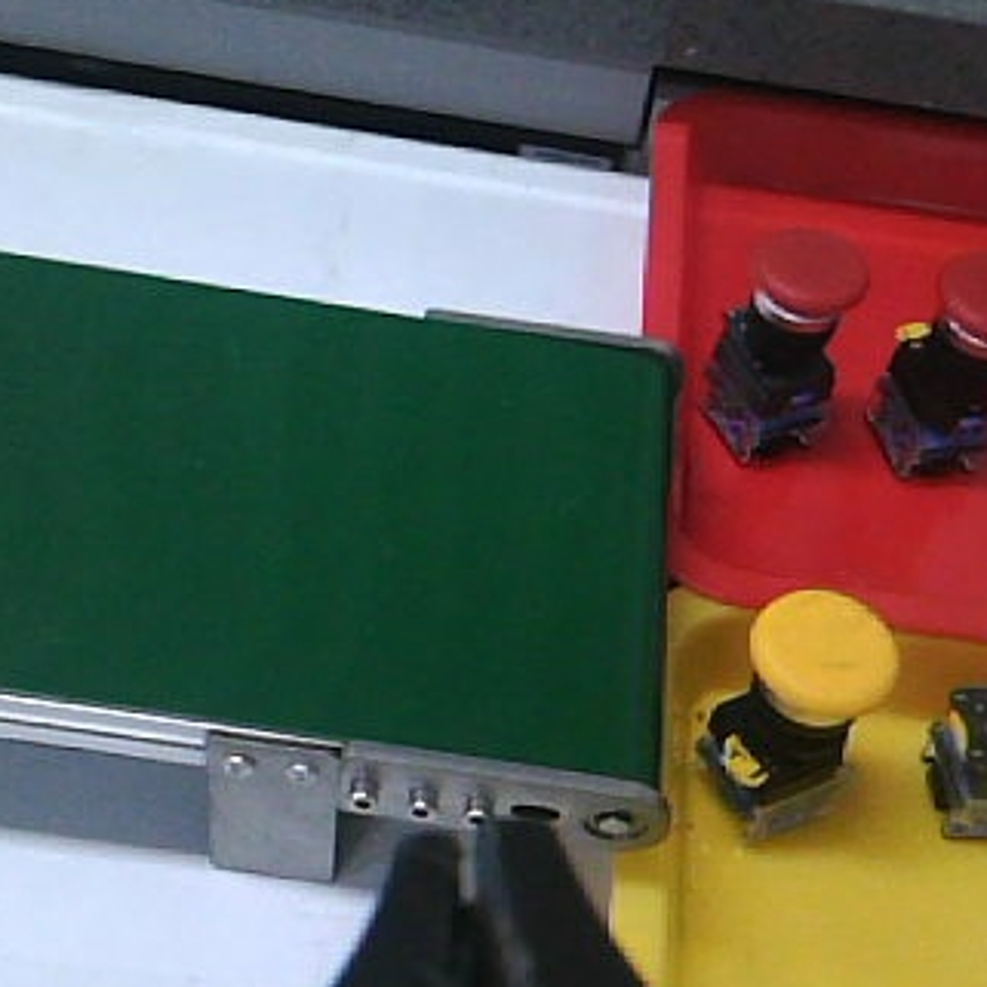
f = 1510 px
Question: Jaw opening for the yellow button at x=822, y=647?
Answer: Approximately 3.6 cm

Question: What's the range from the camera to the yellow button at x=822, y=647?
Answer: Approximately 38.3 cm

